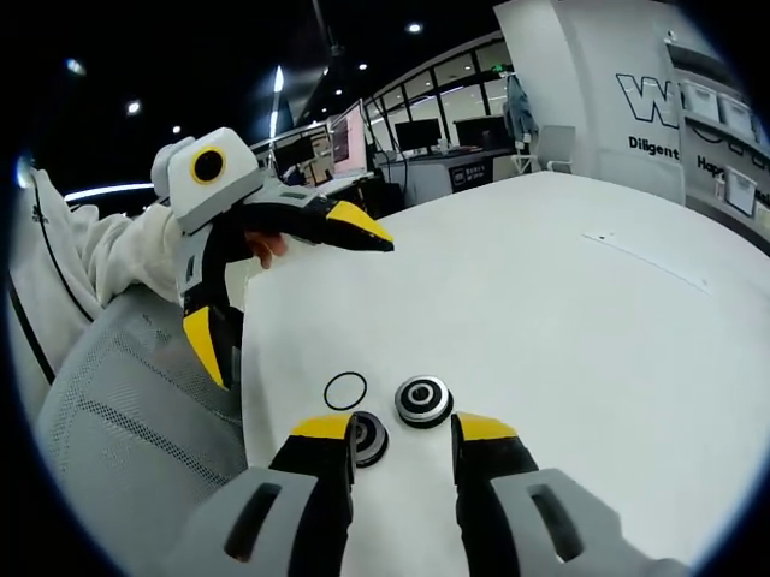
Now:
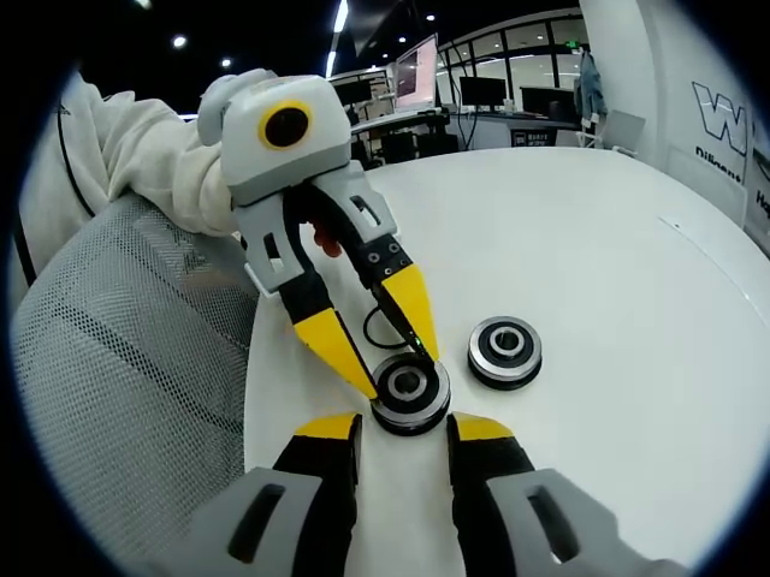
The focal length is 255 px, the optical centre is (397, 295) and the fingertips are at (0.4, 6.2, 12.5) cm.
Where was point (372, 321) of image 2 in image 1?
[330, 389]
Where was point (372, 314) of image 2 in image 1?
[330, 383]
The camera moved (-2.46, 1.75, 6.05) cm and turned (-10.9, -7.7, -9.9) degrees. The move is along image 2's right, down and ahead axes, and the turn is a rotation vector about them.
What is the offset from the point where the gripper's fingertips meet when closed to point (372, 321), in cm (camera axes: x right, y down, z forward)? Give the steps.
Same point in image 1: (330, 389)
Lens distortion: too large to triangulate
Estimated depth ≈ 18.2 cm
Right of the camera = (x − centre x) × depth / focal length = (372 − 397) × 18.2 / 255 = -1.8 cm
Down from the camera = (y − centre y) × depth / focal length = (321 − 295) × 18.2 / 255 = 1.9 cm
Offset = (right, down, depth) − fingertips = (-1.8, 1.9, 18.2) − (0.4, 6.2, 12.5) = (-2.2, -4.3, 5.7) cm
Would closing now pinch that exact spot? no
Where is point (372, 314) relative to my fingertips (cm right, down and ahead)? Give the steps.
Same point in image 1: (330, 383)
Lens distortion: too large to triangulate
Estimated depth ≈ 18.7 cm
Right of the camera = (x − centre x) × depth / focal length = (372 − 397) × 18.7 / 255 = -1.8 cm
Down from the camera = (y − centre y) × depth / focal length = (314 − 295) × 18.7 / 255 = 1.4 cm
Offset = (right, down, depth) − fingertips = (-1.8, 1.4, 18.7) − (0.4, 6.2, 12.5) = (-2.2, -4.8, 6.2) cm
Would closing now pinch that exact spot? no
